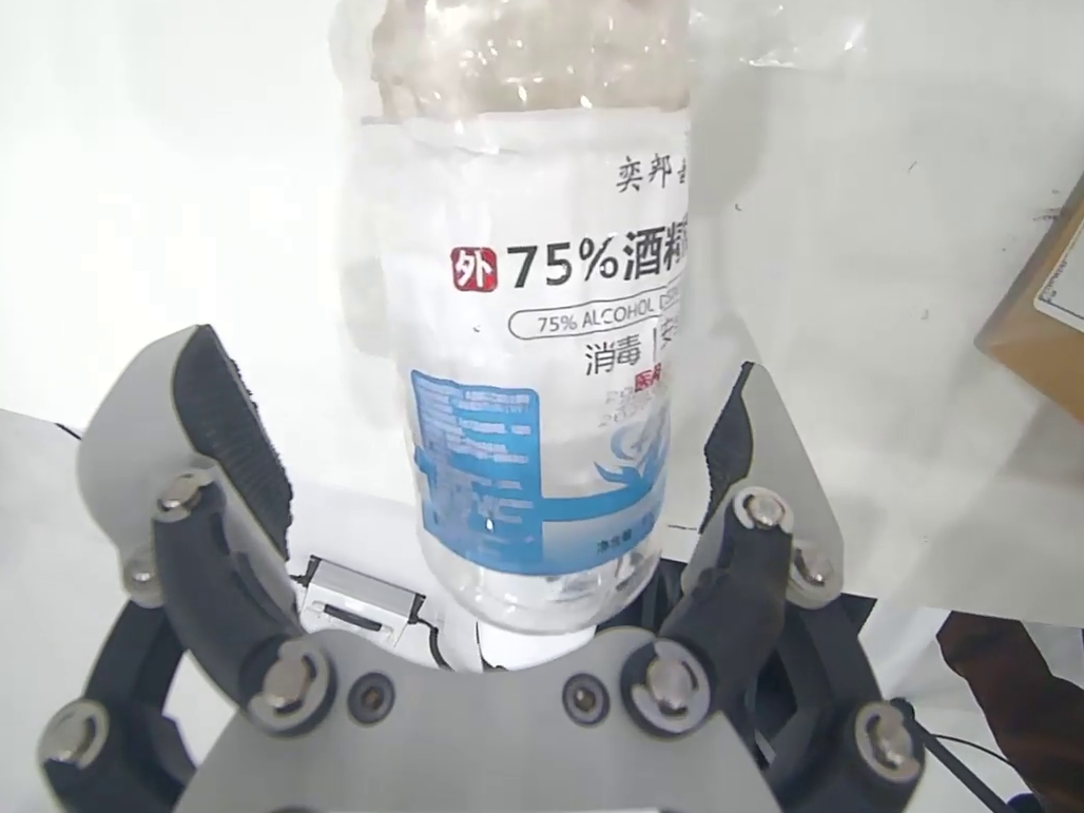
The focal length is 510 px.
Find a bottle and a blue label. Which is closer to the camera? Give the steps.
Bottle: pixel (509, 38), depth ≈ 6.8 cm
Blue label: pixel (486, 506), depth ≈ 10.1 cm
Depths: 6.8 < 10.1
Answer: bottle
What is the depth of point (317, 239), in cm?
14.8
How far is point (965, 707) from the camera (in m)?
1.015
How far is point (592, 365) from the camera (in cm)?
8.6
